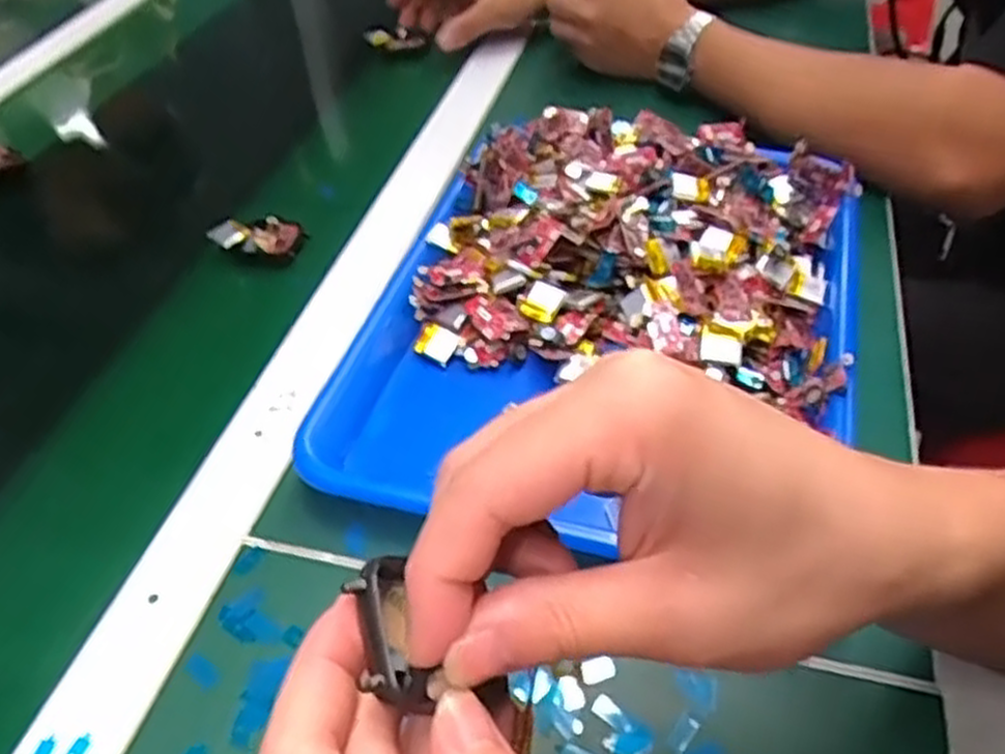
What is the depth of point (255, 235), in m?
0.545
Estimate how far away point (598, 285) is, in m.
0.434
